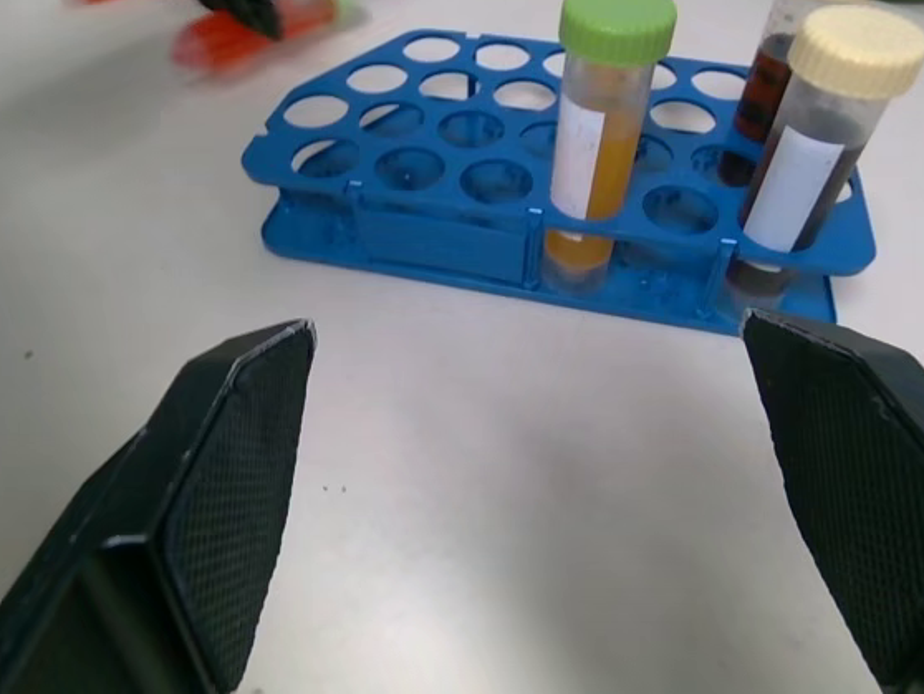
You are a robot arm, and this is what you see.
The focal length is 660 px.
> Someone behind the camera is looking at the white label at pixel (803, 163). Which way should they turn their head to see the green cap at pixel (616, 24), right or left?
left
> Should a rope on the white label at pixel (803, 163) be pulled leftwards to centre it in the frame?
yes
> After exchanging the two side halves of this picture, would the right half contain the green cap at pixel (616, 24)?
no
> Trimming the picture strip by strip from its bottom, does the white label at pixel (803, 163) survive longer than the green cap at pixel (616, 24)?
no
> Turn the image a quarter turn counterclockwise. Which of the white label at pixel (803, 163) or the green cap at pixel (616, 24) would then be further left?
the green cap
